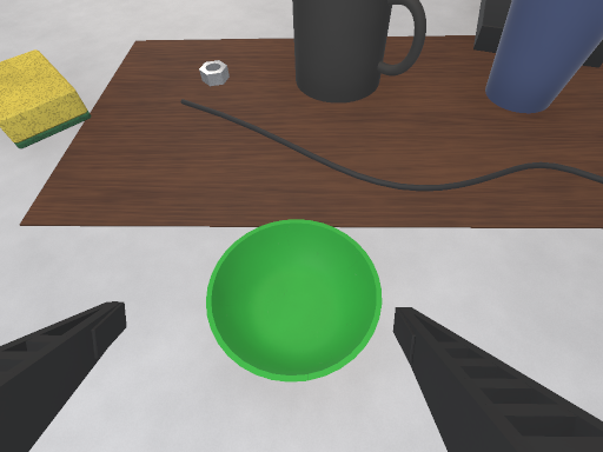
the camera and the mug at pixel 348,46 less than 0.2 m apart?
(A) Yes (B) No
B
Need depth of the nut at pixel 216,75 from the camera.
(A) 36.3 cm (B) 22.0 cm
A
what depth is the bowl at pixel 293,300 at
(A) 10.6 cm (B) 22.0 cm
B
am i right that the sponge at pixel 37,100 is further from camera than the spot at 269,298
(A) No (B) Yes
B
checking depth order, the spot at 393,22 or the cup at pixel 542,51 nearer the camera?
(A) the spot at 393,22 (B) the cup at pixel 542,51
B
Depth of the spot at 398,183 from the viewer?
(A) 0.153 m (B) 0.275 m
B
